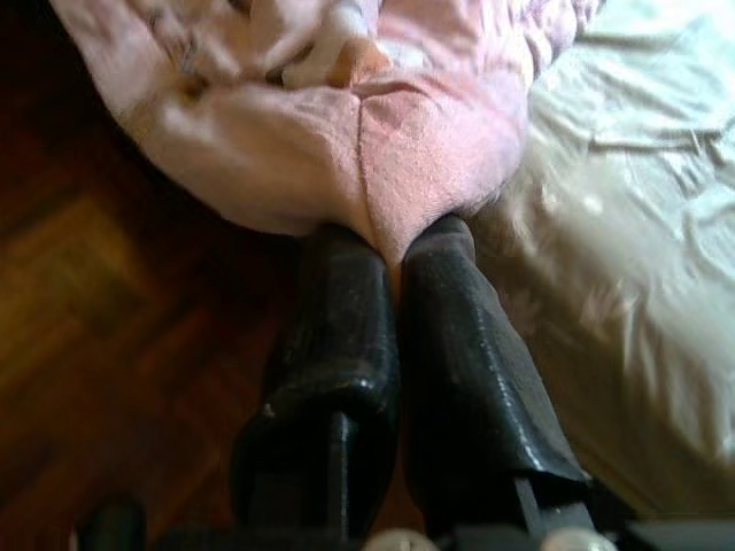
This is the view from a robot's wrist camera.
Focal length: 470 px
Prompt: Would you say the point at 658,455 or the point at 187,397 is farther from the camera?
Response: the point at 187,397

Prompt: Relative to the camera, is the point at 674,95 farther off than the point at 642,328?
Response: yes

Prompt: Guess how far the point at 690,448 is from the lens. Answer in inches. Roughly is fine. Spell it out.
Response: eighteen inches

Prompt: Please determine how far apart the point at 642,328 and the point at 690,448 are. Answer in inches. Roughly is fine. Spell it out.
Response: five inches

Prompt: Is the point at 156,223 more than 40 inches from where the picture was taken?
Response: no

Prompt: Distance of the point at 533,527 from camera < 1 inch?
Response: no

